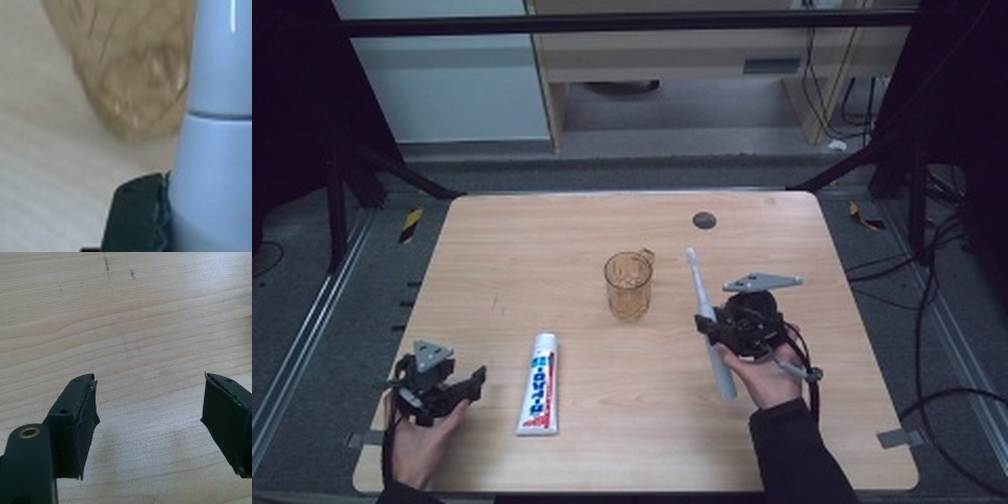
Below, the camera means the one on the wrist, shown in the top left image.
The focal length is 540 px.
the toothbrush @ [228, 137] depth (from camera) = 0.086 m
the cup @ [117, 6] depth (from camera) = 0.209 m
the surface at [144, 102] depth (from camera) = 0.256 m
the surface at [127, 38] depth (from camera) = 0.222 m
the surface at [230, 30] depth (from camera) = 0.086 m
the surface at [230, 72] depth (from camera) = 0.086 m
